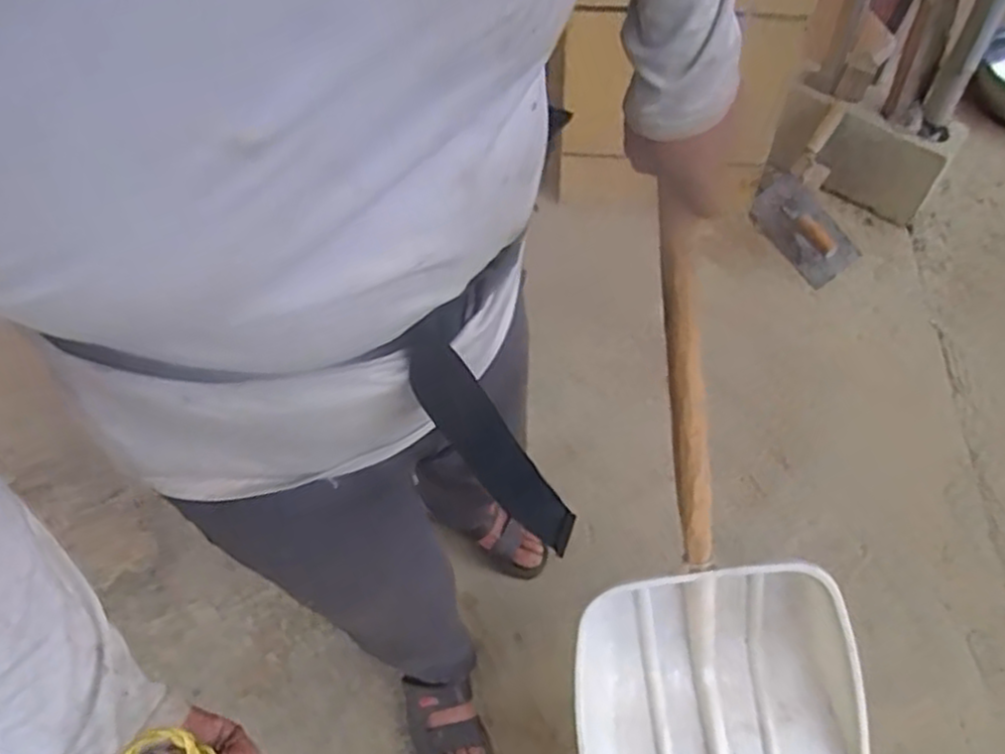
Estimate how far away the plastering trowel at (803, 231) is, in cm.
164.3
